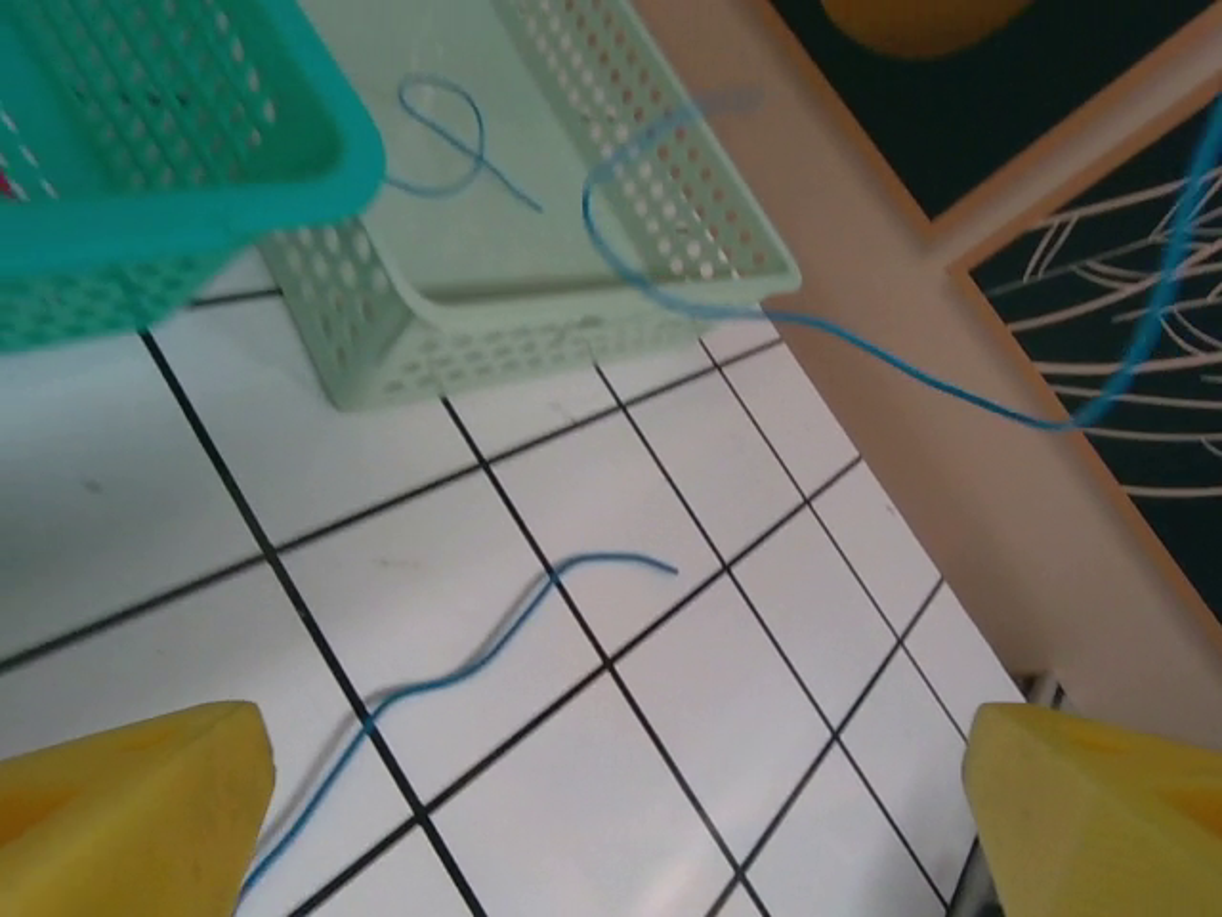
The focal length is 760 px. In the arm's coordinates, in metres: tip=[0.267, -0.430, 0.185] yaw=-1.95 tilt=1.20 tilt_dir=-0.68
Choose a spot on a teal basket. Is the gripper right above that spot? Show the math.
Teal basket: pixel (176, 128)
Going straight down, the gripper lands at: (235, 886)
Offset right in the image ≈ -0.094 m
Offset up in the image ≈ 0.211 m
Image right, in the arm's axes = (cos(yaw), sin(yaw)) = (cos(-1.95), sin(-1.95)) = (-0.370, -0.929)
Image up, in the arm's axes = (-sin(yaw), cos(yaw)) = (0.929, -0.370)
Move = offset right × image right + offset up × image up = -0.094 × (-0.370, -0.929) + 0.211 × (0.929, -0.370) = (0.231, 0.009) m
Target = tip + move = (0.267, -0.430) + (0.231, 0.009) = (0.498, -0.421) m
Length of the move = √(0.231² + 0.009²) = 0.231 m
Lined up (within 0.02 m)? 0.231 ≥ 0.02, so no
